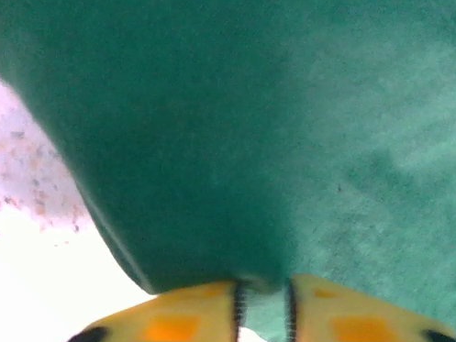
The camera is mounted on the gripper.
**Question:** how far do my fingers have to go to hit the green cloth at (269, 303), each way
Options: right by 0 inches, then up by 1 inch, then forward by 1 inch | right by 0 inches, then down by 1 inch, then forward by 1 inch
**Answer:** right by 0 inches, then down by 1 inch, then forward by 1 inch

